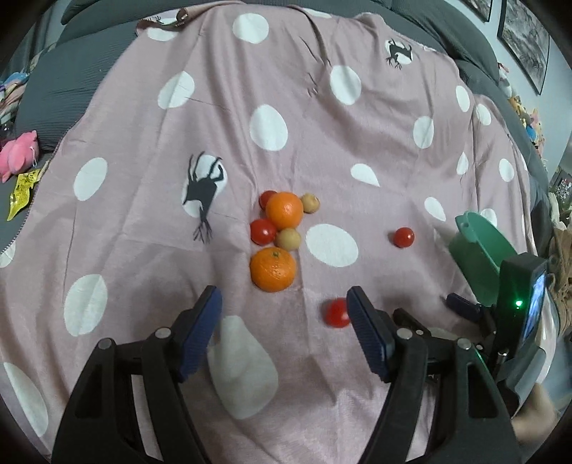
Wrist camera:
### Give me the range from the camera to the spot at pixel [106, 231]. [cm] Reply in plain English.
The depth is 18.9cm.

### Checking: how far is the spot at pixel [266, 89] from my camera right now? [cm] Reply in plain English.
Roughly 28.2cm.

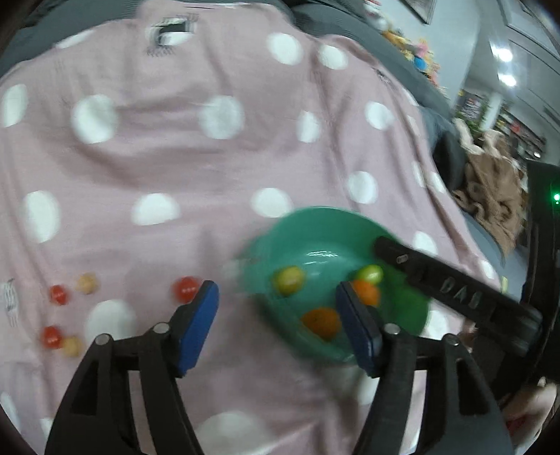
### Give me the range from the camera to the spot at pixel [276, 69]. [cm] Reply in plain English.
The depth is 30.6cm.

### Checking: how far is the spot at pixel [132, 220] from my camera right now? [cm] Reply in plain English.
Roughly 26.8cm.

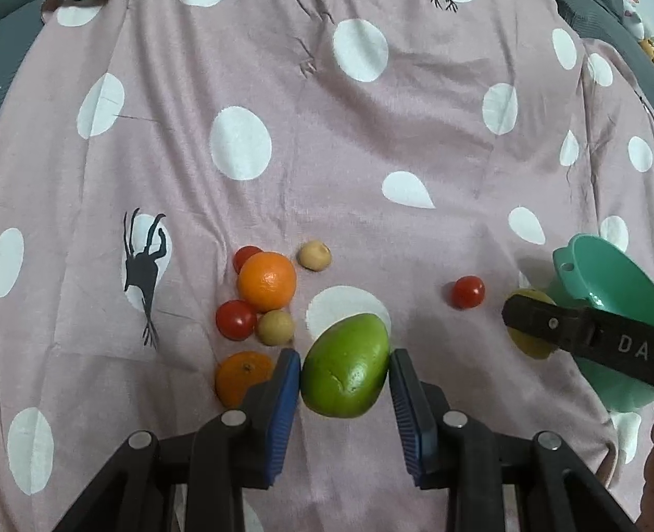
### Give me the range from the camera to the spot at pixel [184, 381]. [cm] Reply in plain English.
The depth is 16.3cm.

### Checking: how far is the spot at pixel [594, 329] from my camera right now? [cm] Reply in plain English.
Roughly 8.1cm.

